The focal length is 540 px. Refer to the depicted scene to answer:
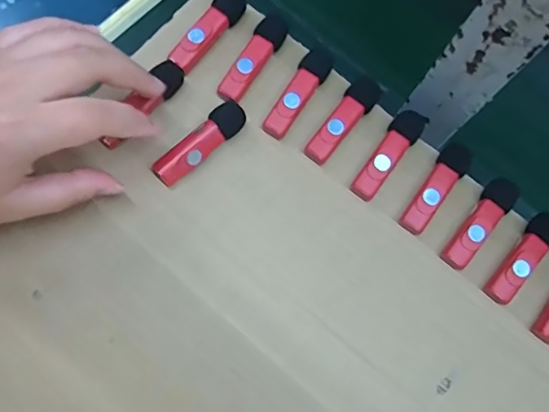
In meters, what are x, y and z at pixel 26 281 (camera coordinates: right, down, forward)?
(-0.140, 0.043, 0.305)

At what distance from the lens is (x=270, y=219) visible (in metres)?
0.329

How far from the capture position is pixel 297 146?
0.341 m

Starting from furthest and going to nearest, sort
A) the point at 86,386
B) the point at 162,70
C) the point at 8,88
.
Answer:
the point at 162,70
the point at 86,386
the point at 8,88

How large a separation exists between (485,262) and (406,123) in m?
0.100

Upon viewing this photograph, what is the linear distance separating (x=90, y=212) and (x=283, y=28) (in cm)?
16.8

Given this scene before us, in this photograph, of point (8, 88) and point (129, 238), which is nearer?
point (8, 88)

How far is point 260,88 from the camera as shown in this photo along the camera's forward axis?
0.350m

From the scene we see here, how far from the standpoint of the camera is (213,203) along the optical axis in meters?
0.328

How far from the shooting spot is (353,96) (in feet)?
1.111

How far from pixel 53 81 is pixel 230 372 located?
7.14 inches

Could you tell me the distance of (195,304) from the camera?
0.316 meters

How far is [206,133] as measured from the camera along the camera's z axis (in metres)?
0.321

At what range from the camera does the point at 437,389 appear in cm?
31.1

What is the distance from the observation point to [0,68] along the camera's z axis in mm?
251

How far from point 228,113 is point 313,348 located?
150 mm

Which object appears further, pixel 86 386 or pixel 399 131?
pixel 399 131

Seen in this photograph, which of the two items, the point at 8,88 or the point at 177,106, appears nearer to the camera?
the point at 8,88

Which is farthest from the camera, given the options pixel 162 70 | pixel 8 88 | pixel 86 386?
pixel 162 70

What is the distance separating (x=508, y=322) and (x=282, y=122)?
7.22 inches

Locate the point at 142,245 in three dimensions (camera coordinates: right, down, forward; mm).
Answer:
(-78, 23, 319)

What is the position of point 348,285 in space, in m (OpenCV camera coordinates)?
(0.044, 0.048, 0.325)

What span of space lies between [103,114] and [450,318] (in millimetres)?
228
